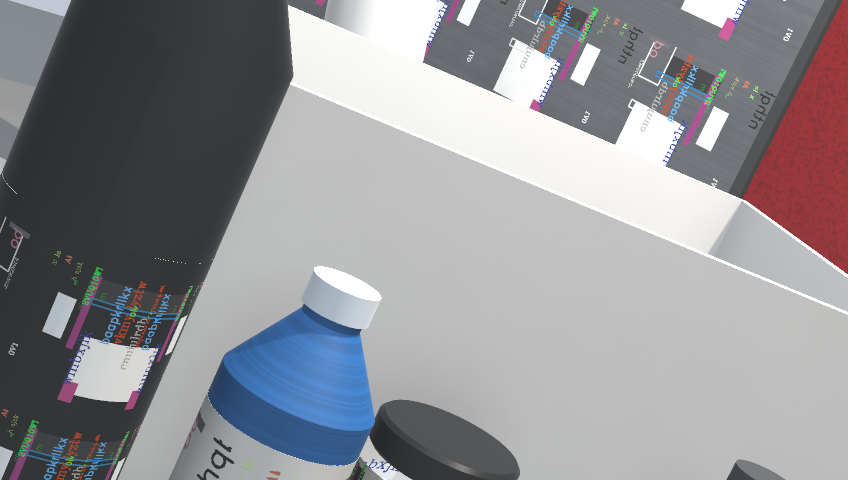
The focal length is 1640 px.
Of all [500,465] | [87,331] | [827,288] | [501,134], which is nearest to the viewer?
[87,331]

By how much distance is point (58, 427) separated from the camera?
0.615m

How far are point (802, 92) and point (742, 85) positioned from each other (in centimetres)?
89.9

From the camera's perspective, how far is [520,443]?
2.511ft

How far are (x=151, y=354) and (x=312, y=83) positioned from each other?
39.6cm

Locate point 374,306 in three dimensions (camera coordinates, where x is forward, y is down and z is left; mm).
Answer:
(661, 27, 20)

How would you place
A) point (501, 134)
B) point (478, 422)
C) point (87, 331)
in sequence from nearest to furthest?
1. point (87, 331)
2. point (478, 422)
3. point (501, 134)

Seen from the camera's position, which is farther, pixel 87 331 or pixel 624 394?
pixel 624 394

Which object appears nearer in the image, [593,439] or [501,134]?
[593,439]

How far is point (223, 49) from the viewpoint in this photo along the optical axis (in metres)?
0.588

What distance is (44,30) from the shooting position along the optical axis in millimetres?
5531

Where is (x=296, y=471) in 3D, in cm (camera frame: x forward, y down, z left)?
(64.9, 9.2, 5.1)

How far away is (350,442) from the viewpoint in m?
0.658

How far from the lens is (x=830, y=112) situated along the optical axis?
2061 mm

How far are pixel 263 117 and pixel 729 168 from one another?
68.2 centimetres

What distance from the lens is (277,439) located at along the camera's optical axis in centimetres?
64.4

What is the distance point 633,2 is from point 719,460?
57.7cm

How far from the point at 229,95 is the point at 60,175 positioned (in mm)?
68

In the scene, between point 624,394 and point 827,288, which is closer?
point 624,394

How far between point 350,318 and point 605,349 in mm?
156

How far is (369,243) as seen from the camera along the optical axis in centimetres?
72.3

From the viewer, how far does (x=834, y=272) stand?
0.936 meters

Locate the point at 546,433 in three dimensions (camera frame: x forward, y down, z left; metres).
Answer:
(0.767, 0.091, -0.057)
